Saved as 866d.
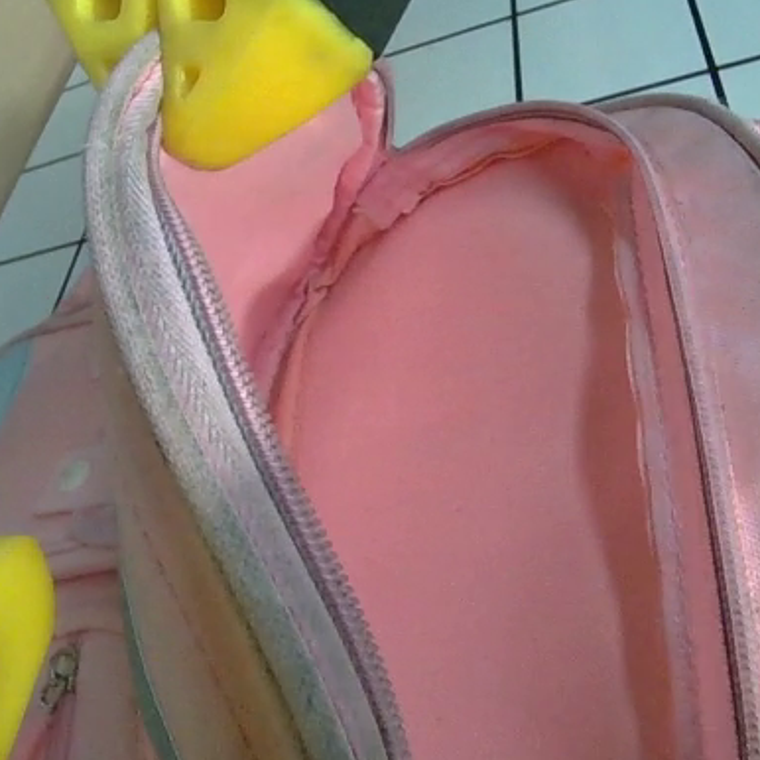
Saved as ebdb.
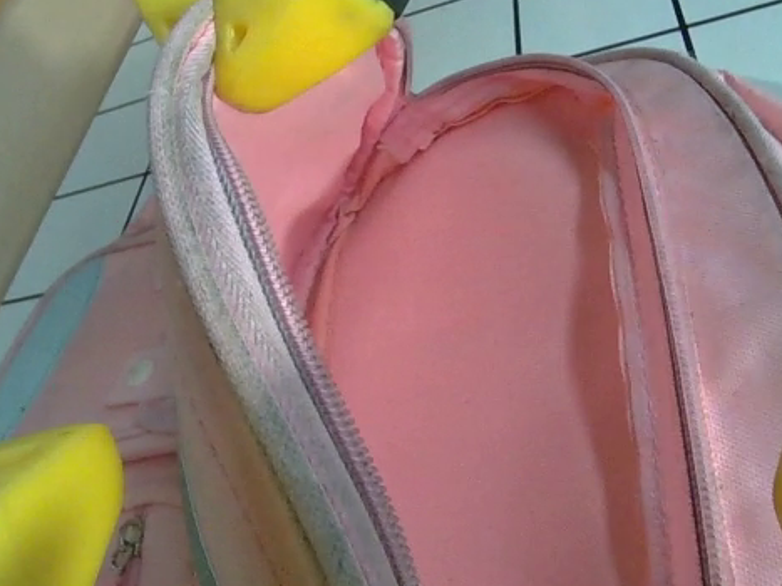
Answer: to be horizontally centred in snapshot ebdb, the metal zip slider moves right.
